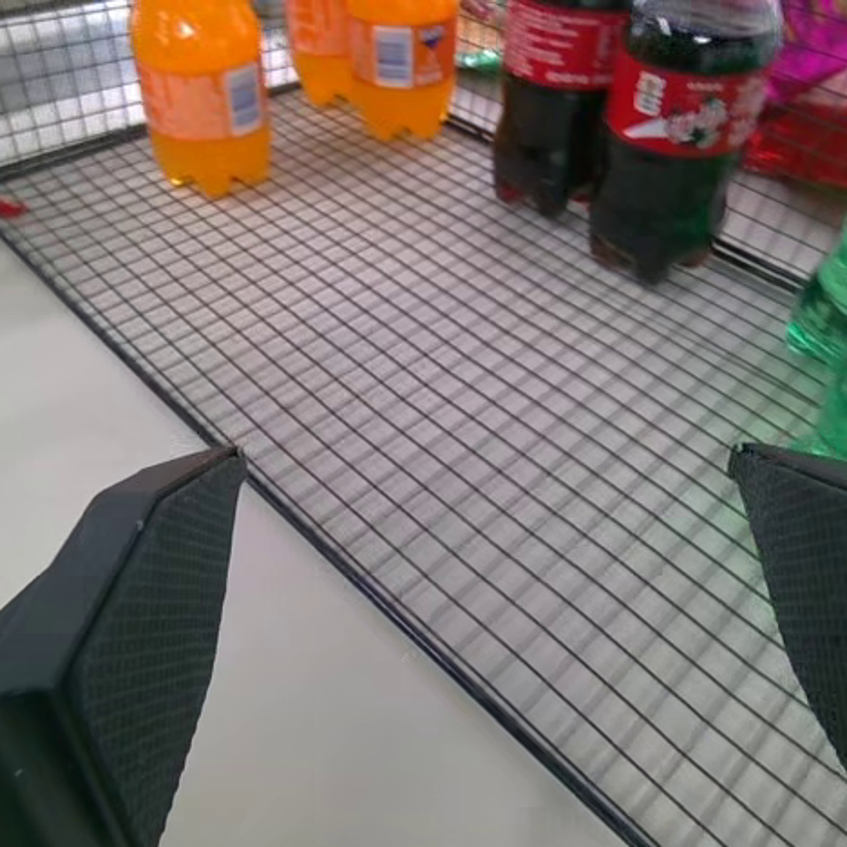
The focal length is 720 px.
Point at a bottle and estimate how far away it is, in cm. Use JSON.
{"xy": [694, 55], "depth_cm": 26.4}
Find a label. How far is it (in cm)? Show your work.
Pixel: (219, 105)
Opposite edges: (142, 104), (266, 100)
Span in pixels = √((266 - 142)² + (104 - 100)²) = 124 px
True span ≈ 5.9 cm
Distance = focal length × true span / span in pixels = 720 × 5.9 / 124 = 34.3 cm
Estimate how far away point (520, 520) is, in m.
0.246
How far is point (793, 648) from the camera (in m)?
0.085
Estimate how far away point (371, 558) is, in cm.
23.2
